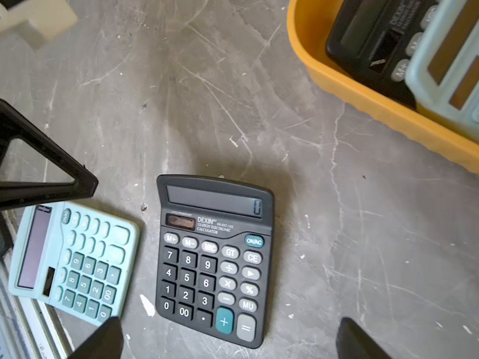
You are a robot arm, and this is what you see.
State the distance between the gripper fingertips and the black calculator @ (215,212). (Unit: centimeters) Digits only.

15.7

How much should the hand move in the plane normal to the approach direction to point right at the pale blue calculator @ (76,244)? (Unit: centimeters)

18.2 to the left, 11.7 down

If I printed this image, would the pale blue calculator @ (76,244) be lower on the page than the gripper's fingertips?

no

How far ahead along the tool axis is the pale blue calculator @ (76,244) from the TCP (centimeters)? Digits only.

18.7

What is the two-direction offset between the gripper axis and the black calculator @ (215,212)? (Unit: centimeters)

1.0 to the left, 4.8 down

